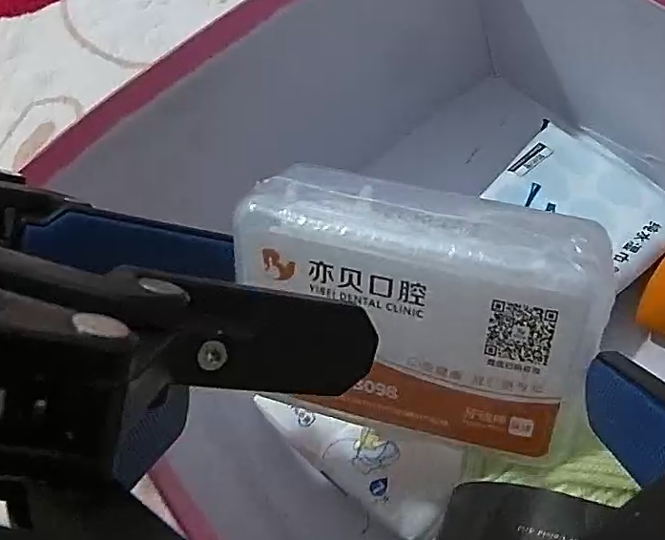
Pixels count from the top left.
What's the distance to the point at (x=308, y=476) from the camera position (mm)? I'd estimate 240 millimetres.
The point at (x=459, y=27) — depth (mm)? Roughly 276 millimetres from the viewpoint.
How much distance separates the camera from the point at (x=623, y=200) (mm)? It's roughly 246 millimetres from the lens.
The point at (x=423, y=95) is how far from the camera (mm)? Looks like 292 millimetres.
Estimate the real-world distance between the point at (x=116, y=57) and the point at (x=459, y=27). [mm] Best guess: 218 millimetres.
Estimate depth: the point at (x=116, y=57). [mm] The point at (x=116, y=57) sits about 395 millimetres away.
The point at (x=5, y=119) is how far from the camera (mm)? Maybe 385 millimetres.
